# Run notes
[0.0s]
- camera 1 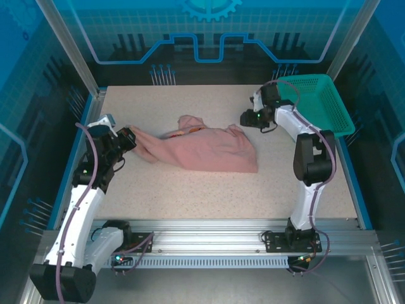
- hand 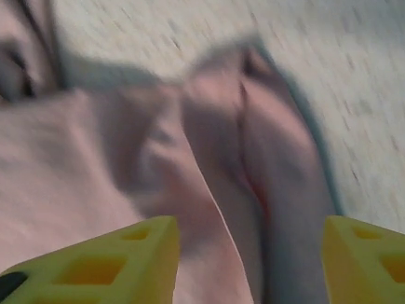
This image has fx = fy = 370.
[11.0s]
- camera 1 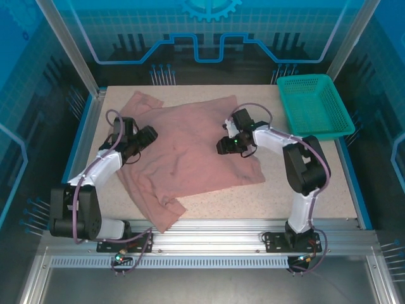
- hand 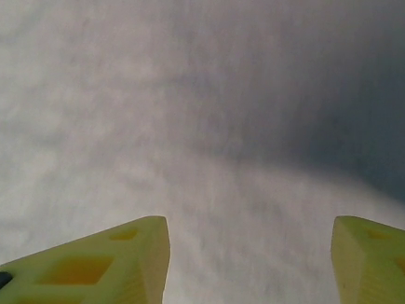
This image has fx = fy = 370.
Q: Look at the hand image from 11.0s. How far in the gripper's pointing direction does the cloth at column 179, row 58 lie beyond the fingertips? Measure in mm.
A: approximately 62 mm
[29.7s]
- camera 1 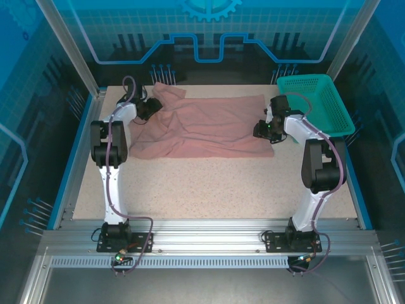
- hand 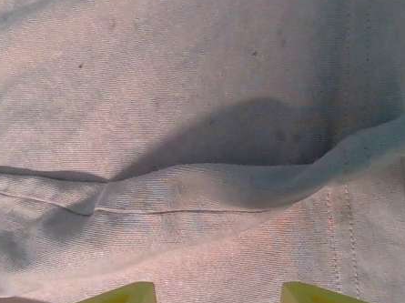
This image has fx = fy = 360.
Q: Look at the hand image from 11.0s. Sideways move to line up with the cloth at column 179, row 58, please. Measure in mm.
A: 26 mm to the left
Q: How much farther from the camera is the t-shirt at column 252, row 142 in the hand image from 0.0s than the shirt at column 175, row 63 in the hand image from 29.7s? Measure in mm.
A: 31 mm
